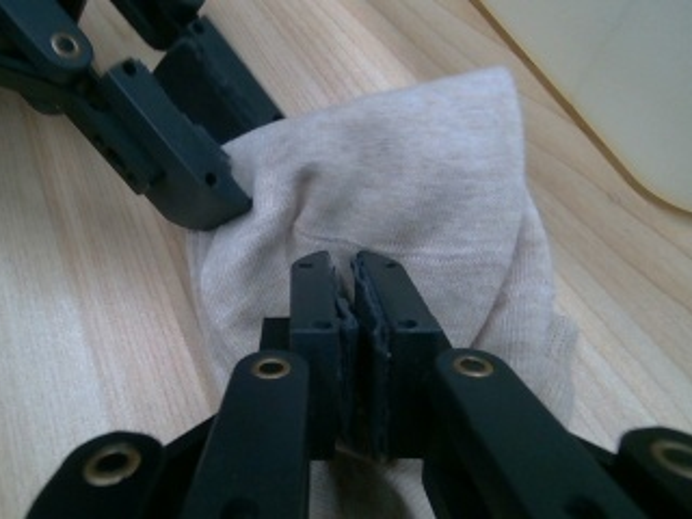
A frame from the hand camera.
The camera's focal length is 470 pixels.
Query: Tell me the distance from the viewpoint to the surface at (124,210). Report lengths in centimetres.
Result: 13.0 cm
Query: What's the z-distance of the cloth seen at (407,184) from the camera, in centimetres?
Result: 9.1 cm
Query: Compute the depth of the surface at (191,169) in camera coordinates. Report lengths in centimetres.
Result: 9.8 cm
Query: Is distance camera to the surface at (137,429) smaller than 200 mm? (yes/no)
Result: yes
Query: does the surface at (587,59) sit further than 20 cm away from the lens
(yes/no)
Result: no
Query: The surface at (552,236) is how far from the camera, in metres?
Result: 0.140 m
